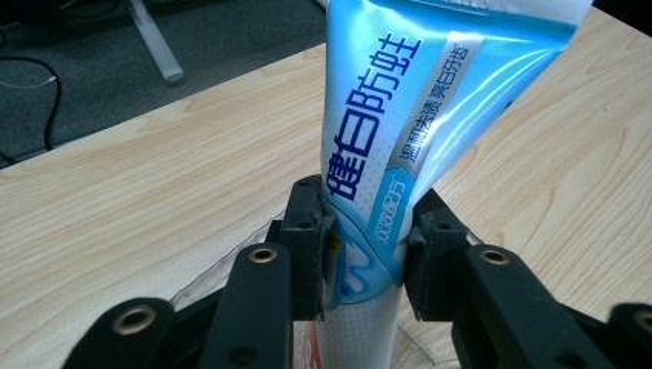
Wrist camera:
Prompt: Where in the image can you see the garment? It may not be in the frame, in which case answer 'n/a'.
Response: n/a

